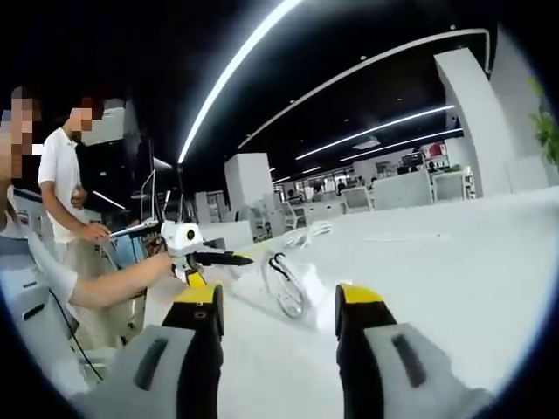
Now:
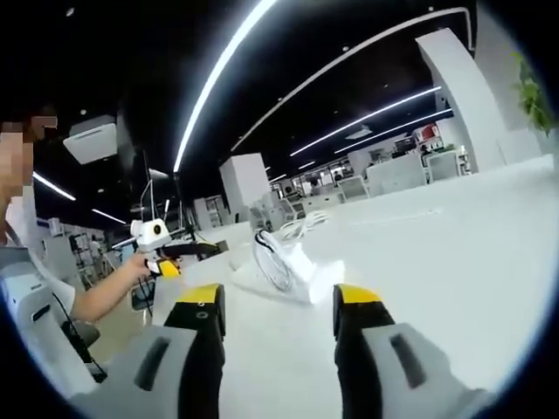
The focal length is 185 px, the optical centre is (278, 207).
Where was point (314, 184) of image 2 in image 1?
[317, 190]
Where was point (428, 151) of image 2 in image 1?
[434, 169]
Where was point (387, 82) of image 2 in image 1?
[401, 96]
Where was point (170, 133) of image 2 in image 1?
[178, 125]
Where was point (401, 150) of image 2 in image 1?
[407, 165]
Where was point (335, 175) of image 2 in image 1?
[339, 182]
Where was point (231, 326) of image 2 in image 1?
[231, 341]
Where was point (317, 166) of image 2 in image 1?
[322, 172]
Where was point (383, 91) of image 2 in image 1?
[396, 104]
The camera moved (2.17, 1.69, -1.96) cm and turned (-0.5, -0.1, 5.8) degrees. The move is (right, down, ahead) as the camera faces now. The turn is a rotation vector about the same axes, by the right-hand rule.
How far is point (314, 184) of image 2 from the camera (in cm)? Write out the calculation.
Match in image 1: (317, 190)
Lens distortion: small
With the camera's turn undone = (317, 190) rotated by (0.5, 0.1, -5.8) degrees = (315, 184)
Parallax in x = 315 - 314 = 1 px, too small to triangulate
Depth by eye: about 512.6 cm
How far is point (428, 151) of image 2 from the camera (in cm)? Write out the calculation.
Match in image 1: (434, 169)
Lens distortion: too large to triangulate
Depth by eye: about 290.5 cm
